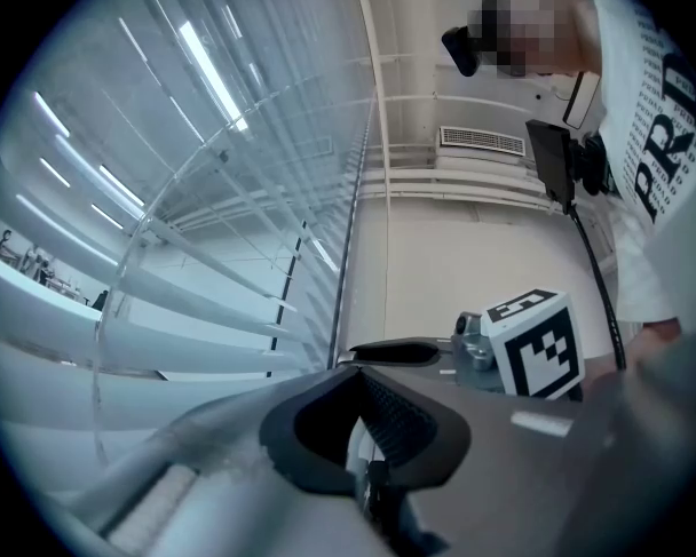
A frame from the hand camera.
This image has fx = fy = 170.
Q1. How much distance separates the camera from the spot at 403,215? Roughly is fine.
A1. 1.8 m

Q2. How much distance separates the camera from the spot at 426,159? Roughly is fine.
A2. 1.4 m

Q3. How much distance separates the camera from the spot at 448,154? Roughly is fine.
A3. 1.2 m

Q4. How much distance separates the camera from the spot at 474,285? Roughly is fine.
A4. 1.4 m

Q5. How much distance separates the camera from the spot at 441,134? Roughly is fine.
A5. 1.1 m

